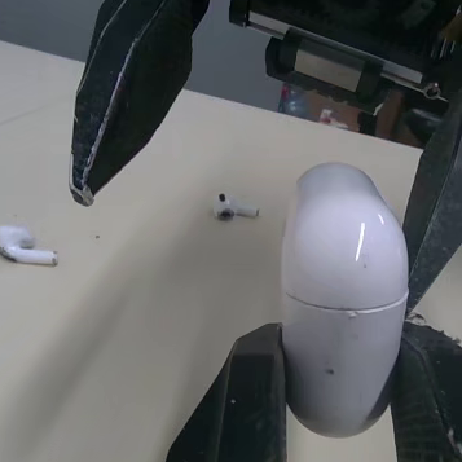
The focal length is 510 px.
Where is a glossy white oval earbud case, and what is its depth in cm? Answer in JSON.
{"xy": [343, 247], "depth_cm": 7.4}
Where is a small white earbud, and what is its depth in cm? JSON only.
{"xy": [225, 209], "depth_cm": 31.0}
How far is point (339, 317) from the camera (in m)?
0.075
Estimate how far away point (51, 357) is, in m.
0.187
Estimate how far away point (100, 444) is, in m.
0.161
